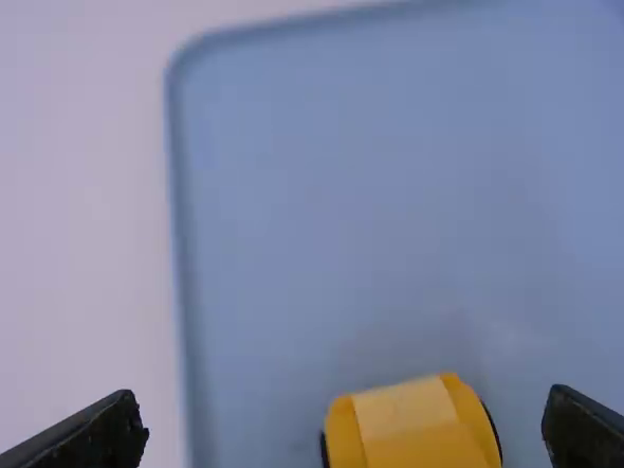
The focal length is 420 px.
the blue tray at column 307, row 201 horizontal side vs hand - Left.
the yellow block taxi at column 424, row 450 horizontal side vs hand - Right.
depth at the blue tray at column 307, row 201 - 20.5 centimetres.
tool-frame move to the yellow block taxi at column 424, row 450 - Right by 2.5 centimetres, down by 3.4 centimetres, forward by 1.7 centimetres.
